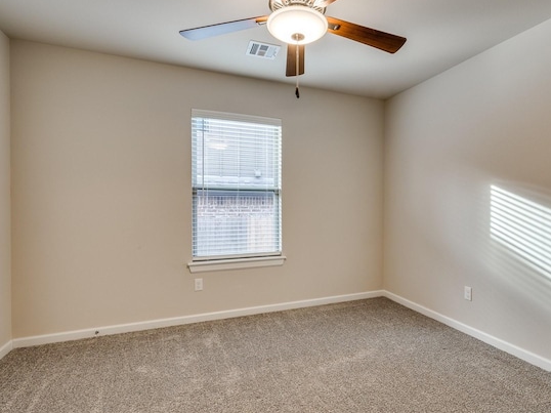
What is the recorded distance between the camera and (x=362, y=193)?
383cm

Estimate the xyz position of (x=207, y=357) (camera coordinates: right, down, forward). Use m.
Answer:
(-0.54, 1.19, 2.39)

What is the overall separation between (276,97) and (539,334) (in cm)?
313

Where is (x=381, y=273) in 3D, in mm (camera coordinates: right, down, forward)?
(1381, 869, 3951)

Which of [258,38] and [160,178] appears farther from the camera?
[160,178]

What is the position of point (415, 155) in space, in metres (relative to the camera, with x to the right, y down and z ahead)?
(1.58, -0.58, 3.44)

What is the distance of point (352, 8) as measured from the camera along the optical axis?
2095 millimetres

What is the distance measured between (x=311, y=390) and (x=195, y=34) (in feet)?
7.83

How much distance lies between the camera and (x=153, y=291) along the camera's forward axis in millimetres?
2924

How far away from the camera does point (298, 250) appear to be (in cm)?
350

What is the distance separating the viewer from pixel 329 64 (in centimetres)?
293

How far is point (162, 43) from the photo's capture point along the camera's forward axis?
8.44 feet

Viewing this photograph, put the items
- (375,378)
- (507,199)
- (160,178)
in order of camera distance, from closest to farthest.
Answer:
1. (375,378)
2. (507,199)
3. (160,178)

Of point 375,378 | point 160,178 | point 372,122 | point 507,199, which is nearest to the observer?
point 375,378

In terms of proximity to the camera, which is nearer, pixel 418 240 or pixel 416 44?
pixel 416 44

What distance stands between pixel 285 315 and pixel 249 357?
3.06 feet

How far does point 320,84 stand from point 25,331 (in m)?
3.66

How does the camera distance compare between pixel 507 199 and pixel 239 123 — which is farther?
pixel 239 123

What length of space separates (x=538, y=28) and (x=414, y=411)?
280 cm

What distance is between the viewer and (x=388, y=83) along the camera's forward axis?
134 inches

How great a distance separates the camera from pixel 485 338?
2631mm

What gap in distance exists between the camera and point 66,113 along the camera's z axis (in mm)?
2654

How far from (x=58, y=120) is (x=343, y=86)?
285 centimetres
